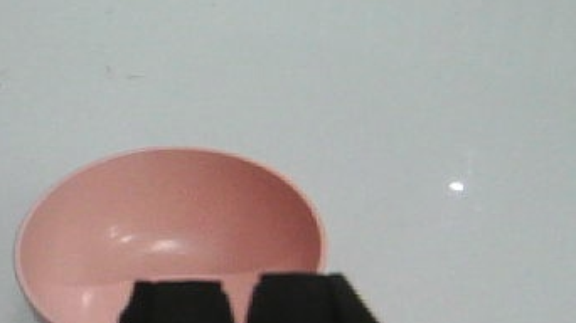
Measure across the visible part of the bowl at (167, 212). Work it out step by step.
Actual size: about 13.2 cm
Opposite edges: (18, 273), (317, 215)
Size in the image = sqrt((317 - 18)^2 + (273 - 215)^2) = 305 px
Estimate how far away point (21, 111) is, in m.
0.54
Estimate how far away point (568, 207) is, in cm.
46.9
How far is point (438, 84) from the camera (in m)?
0.58
